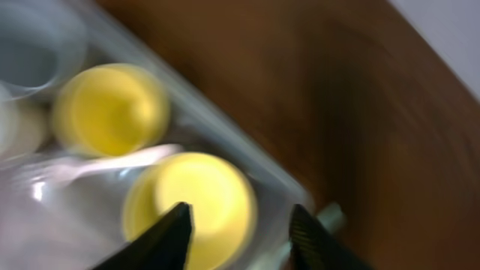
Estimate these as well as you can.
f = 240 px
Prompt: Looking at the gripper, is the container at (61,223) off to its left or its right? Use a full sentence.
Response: The side of the gripper that the container at (61,223) is on is the left.

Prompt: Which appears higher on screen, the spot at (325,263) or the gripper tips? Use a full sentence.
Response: In the image, the gripper tips appear higher than the spot at (325,263).

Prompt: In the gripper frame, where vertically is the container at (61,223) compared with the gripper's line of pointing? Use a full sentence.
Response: Measured in the wrist cam image, the container at (61,223)'s vertical distance from the end effector's aim line is 12.9 centimeters down.

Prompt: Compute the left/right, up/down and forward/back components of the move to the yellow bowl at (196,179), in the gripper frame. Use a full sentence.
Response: The fingertips will meet the yellow bowl at (196,179) after a gripper-frame move of 4.7 centimeters to the left, 8.6 centimeters down and 15.1 centimeters forward.

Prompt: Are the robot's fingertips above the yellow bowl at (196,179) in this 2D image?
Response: No.

